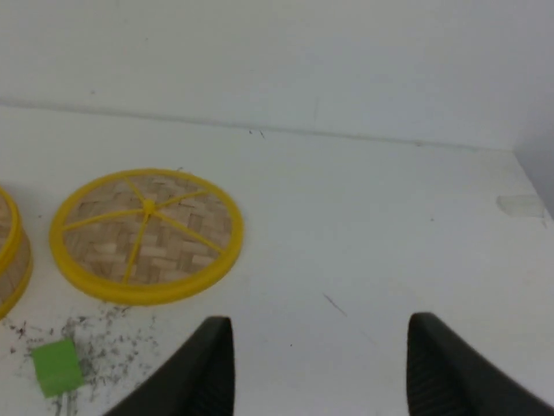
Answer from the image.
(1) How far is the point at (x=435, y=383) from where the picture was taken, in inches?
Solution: 3.7 in
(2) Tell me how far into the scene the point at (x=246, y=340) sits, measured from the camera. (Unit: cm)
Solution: 55.0 cm
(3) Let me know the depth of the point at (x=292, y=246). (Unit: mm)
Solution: 663 mm
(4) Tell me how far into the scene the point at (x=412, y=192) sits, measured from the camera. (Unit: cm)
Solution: 77.8 cm
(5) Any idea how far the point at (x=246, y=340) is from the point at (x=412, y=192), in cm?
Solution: 36.6 cm
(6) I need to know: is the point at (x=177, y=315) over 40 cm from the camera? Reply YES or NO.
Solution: YES
